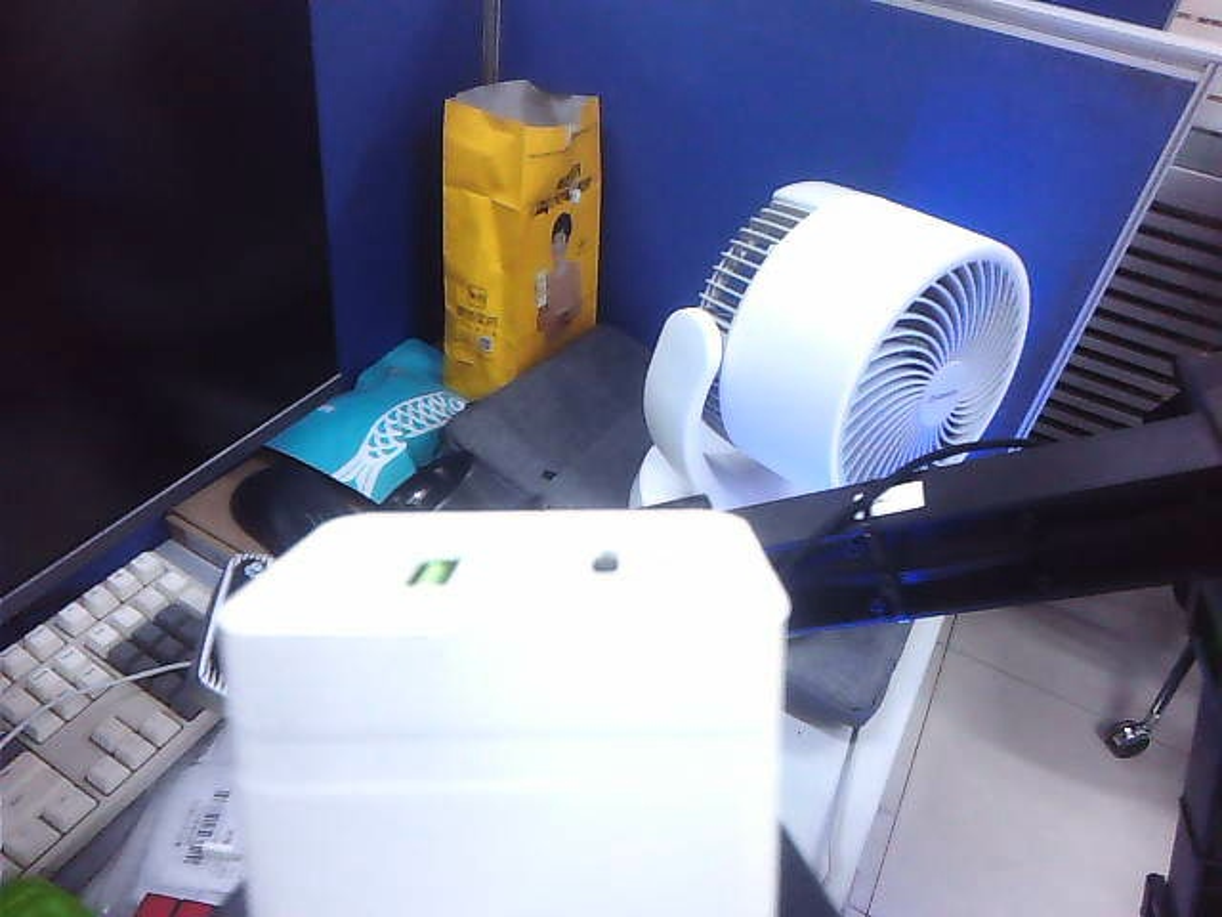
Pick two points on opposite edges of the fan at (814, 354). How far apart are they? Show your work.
Physical size ≈ 24.4 cm
Edge pixels: (661, 336), (1010, 378)
Size in pixels = sqrt((1010 - 661)^2 + (378 - 336)^2) = 352 px
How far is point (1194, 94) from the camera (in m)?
0.61
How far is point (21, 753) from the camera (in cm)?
53.4
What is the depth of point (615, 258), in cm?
91.1
